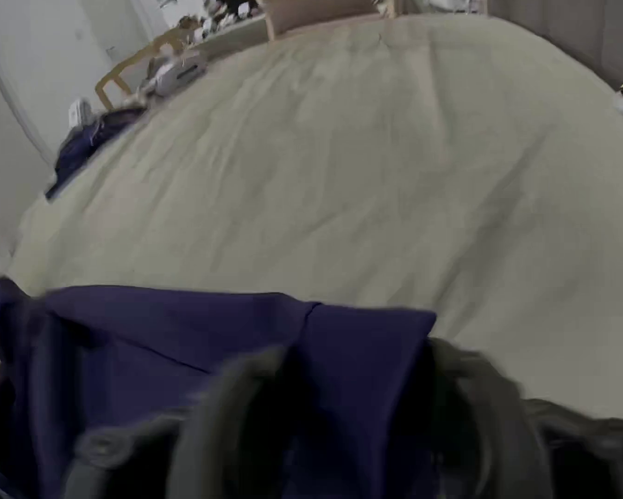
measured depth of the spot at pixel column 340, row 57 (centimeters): 33.7
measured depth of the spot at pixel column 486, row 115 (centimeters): 17.0
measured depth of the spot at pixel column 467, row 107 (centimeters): 18.2
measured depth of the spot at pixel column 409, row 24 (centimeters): 40.5
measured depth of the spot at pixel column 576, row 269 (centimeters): 8.9
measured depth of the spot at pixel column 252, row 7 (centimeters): 189.8
